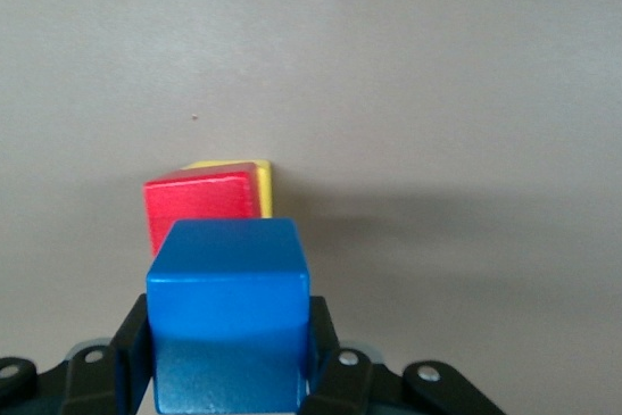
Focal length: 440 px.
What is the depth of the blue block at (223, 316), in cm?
13.5
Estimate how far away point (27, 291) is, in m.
0.312
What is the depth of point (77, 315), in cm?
31.2
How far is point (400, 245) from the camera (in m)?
0.293
